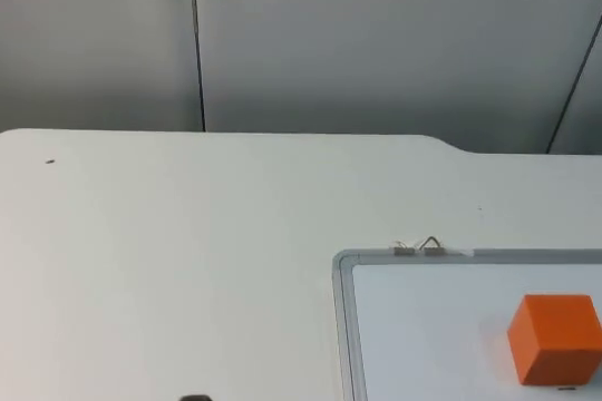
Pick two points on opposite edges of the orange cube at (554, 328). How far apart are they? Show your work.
True span: about 6.8 cm
Edge pixels: (554, 295), (554, 384)
Span in pixels = 384 - 295 = 89 px
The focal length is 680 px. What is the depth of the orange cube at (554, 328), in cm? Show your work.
Depth = focal length * true span / span in pixels = 680 * 6.8 / 89 = 52.0 cm
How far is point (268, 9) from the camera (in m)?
0.702
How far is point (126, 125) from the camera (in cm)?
83.0
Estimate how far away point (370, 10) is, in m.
0.692
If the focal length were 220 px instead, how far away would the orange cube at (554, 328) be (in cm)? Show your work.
Depth = focal length * true span / span in pixels = 220 * 6.8 / 89 = 16.8 cm
